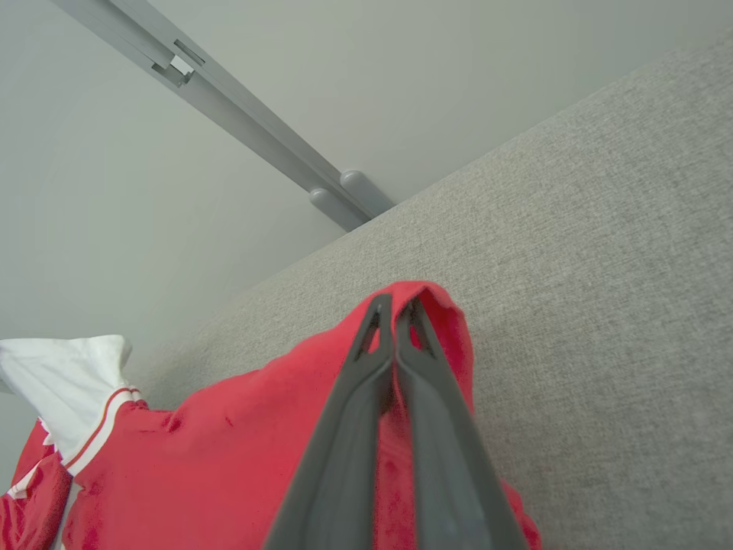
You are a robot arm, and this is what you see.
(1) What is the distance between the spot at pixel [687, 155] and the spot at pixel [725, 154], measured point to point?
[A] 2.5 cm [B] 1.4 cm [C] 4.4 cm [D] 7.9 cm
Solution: B
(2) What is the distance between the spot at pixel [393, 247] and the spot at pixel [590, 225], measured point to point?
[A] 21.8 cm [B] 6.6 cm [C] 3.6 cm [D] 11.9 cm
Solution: D
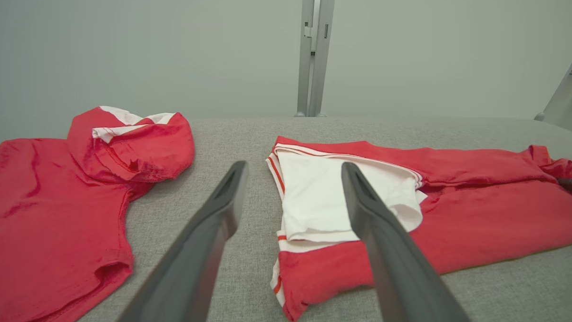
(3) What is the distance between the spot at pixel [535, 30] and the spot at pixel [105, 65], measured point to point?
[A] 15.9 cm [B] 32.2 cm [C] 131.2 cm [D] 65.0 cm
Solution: C
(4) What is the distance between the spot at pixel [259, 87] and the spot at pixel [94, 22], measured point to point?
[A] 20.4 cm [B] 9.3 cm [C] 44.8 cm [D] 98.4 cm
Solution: C
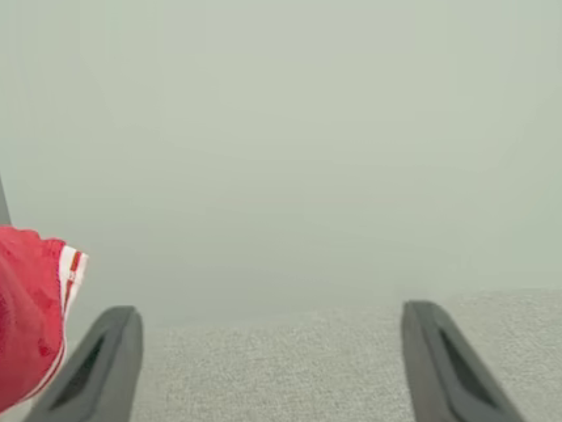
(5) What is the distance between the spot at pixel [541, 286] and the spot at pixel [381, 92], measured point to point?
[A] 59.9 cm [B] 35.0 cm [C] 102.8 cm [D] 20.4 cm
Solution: B
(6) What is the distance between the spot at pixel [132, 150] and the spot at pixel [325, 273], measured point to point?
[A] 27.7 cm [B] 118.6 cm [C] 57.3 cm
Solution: A
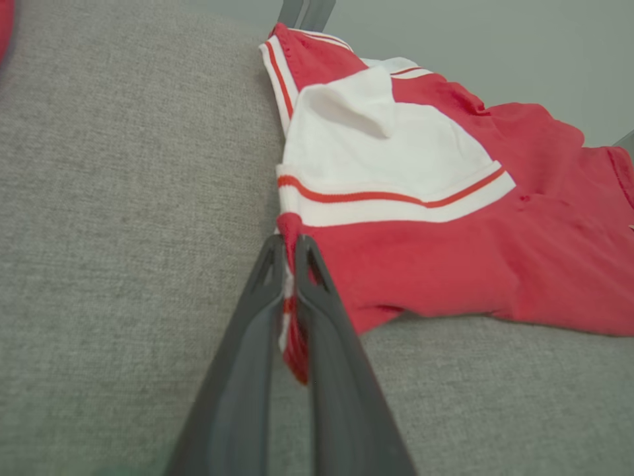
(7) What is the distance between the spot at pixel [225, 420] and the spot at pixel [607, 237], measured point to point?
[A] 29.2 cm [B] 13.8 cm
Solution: A
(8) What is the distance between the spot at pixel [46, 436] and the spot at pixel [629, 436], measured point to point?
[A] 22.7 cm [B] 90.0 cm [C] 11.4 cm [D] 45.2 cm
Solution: A
